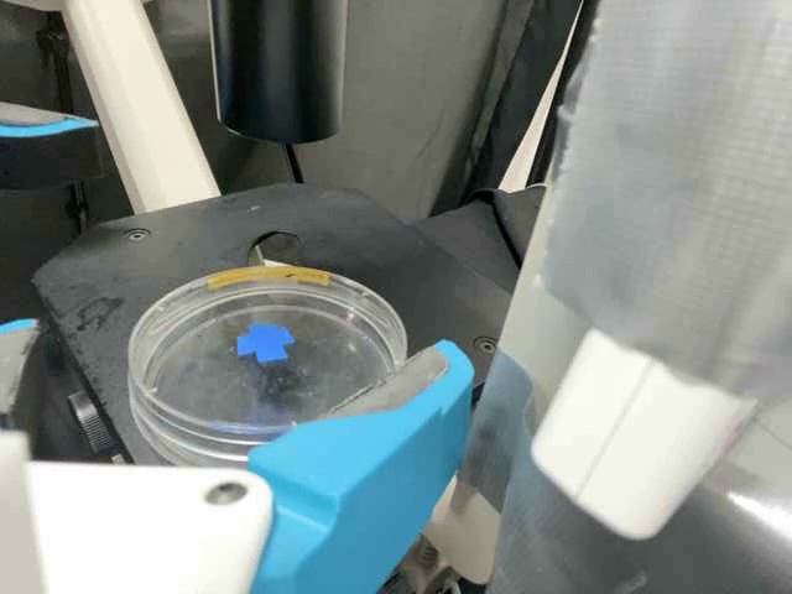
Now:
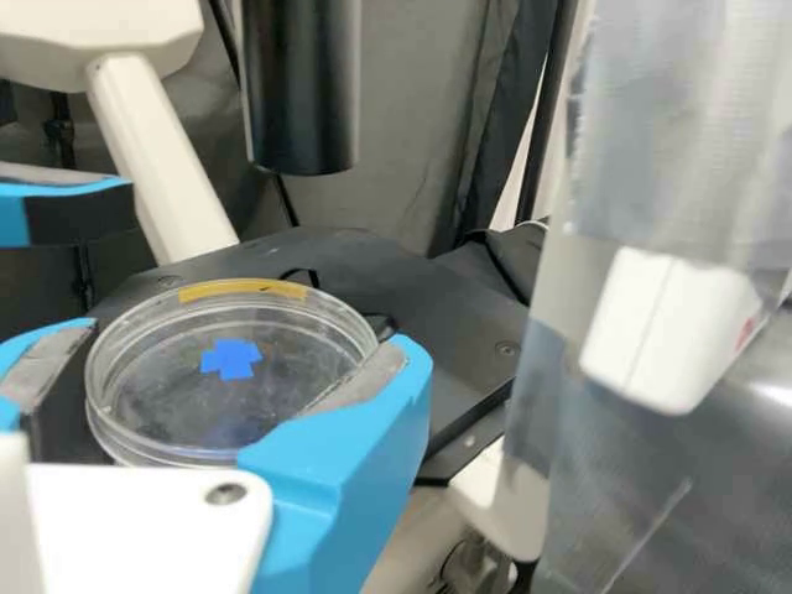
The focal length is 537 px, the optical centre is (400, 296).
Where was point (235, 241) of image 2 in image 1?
[216, 193]
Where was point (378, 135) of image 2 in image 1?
[392, 75]
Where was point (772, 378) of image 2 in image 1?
[757, 491]
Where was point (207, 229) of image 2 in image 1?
[185, 177]
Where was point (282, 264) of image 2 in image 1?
[262, 224]
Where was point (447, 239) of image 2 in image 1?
[456, 191]
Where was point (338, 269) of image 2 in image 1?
[322, 236]
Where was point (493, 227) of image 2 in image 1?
[503, 186]
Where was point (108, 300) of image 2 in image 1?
[68, 251]
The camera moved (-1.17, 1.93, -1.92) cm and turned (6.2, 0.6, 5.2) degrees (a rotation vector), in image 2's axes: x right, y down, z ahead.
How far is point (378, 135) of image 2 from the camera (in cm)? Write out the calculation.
In image 1: (392, 75)
Lens distortion: small
With the camera's turn undone = (392, 75) rotated by (-6.2, -0.6, -5.2) degrees = (370, 142)
Shift in x = 370 - 378 = -8 px, too small to triangulate
Depth by eye ≈ 100.7 cm
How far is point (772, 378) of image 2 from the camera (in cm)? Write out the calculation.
In image 1: (757, 491)
Lens distortion: small
With the camera's turn undone = (757, 491) rotated by (-6.2, -0.6, -5.2) degrees = (784, 523)
Shift in y = 523 - 378 = 145 px
Pixels from centre = 523 - 296 = 227 px
Depth = (focal length × move down - pixels from centre × move ahead) / shift = (537 × 1.93 - 227 × (-1.92)) / 145 = (1036.41 - (-435.84)) / 145 = 1472.25 / 145 = 10.2 cm
